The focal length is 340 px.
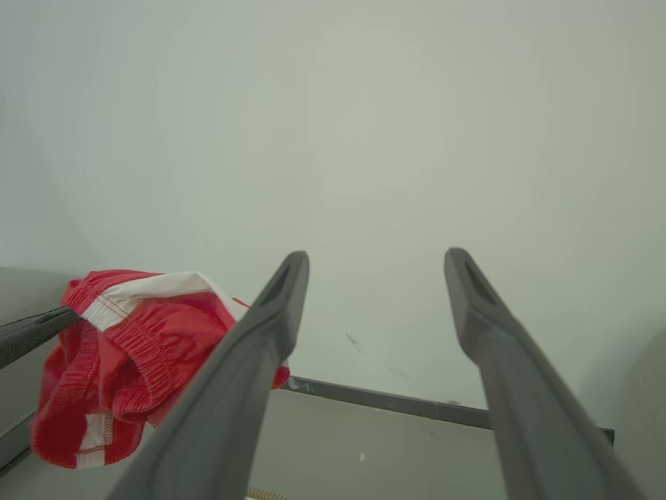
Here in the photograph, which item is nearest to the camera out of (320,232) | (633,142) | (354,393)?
(633,142)

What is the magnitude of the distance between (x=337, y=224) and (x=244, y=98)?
0.789 ft

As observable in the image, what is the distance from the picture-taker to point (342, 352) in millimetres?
711

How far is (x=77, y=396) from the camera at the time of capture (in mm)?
231

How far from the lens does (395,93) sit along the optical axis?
432 millimetres

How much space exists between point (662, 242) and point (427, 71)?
13.38 inches

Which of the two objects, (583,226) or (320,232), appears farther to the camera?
(320,232)

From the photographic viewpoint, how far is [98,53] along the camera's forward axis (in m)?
0.618

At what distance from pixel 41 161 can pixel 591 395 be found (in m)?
1.244

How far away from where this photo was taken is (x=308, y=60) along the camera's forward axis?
46.5 cm

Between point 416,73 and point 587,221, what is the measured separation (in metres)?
0.273

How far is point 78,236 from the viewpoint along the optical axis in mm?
970

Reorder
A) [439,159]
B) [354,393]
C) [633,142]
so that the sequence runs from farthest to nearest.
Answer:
[354,393], [439,159], [633,142]

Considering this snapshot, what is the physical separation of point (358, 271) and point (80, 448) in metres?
0.425

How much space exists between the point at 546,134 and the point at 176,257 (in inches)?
29.97

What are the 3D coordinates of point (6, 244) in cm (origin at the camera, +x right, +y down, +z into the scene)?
(-101.2, -1.8, 111.7)

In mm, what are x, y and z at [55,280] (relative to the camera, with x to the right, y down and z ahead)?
(-750, 82, 980)

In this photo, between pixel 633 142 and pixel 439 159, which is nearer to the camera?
pixel 633 142

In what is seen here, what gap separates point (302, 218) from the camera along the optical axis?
598 mm

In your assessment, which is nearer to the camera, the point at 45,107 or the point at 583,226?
the point at 583,226

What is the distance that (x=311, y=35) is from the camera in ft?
1.464

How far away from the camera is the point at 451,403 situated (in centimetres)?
64.0

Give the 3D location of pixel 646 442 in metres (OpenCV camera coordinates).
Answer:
(0.310, 0.191, 0.312)
